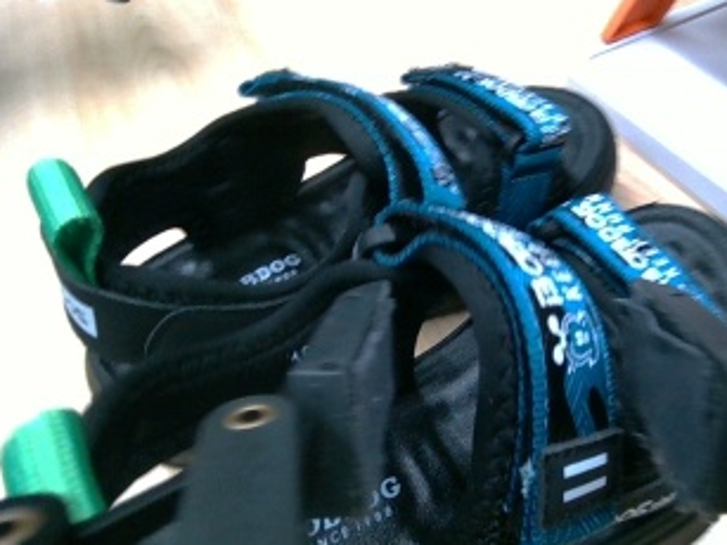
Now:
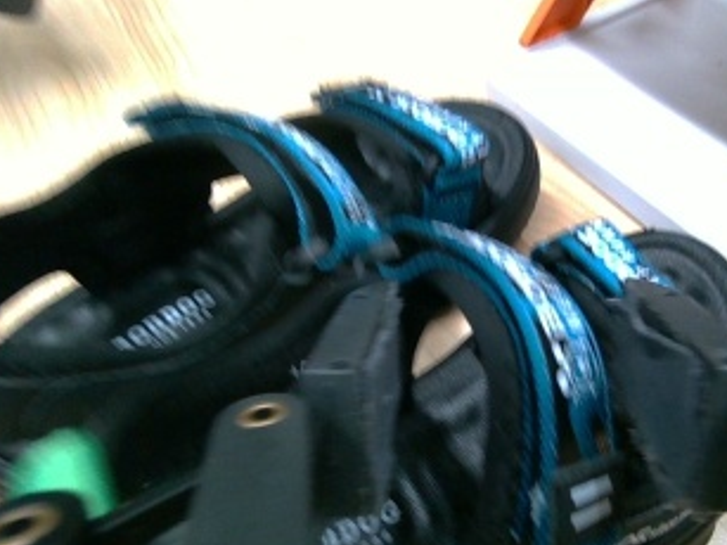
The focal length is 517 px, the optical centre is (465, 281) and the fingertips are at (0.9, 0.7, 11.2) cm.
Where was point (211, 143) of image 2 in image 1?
[312, 104]
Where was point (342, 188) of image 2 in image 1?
[431, 156]
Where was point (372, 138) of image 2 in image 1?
[458, 116]
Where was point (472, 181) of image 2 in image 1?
[551, 161]
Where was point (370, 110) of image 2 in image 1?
[457, 89]
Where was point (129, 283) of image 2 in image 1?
[228, 244]
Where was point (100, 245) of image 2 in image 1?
[208, 206]
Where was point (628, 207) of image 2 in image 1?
[706, 199]
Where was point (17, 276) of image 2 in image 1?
[145, 226]
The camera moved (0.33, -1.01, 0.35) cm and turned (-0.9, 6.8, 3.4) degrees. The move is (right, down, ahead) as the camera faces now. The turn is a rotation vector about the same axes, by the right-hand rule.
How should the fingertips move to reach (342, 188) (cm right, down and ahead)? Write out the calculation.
Same point in image 1: (431, 156)
Lens distortion: small
Without the rotation = (431, 156) rotated by (0.9, -6.8, -3.4) degrees = (361, 149)
Parallax in y = 149 - 188 = -39 px
Pixels from centre = 149 - 281 = -132 px
Depth = (focal length * move down - pixels from centre * move ahead) / parallax = (517 * (-1.01) - (-132) * 0.35) / (-39) = (-522.17 - (-46.2)) / (-39) = -475.97 / (-39) = 12.2 cm
Right of the camera = (x - centre x) * depth / focal length = (342 - 465) * 12.2 / 517 = -2.9 cm
Down from the camera = (y - centre y) * depth / focal length = (188 - 281) * 12.2 / 517 = -2.2 cm
From the fingertips = (right, down, depth) - fingertips = (-2.9, -2.2, 12.2) - (0.9, 0.7, 11.2) = (-3.8, -2.9, 1.0) cm
Would the fingertips close on that exact spot? no
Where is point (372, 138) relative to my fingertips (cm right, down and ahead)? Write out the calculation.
Same point in image 1: (458, 116)
Lens distortion: small
Without the rotation = (458, 116) rotated by (0.9, -6.8, -3.4) degrees = (386, 108)
Parallax in y = 108 - 138 = -30 px
Pixels from centre = 108 - 281 = -173 px
Depth = (focal length * move down - pixels from centre * move ahead) / parallax = (517 * (-1.01) - (-173) * 0.35) / (-30) = (-522.17 - (-60.55)) / (-30) = -461.62 / (-30) = 15.4 cm
Right of the camera = (x - centre x) * depth / focal length = (372 - 465) * 15.4 / 517 = -2.8 cm
Down from the camera = (y - centre y) * depth / focal length = (138 - 281) * 15.4 / 517 = -4.3 cm
From the fingertips = (right, down, depth) - fingertips = (-2.8, -4.3, 15.4) - (0.9, 0.7, 11.2) = (-3.7, -5.0, 4.2) cm
Would the fingertips close on that exact spot? no
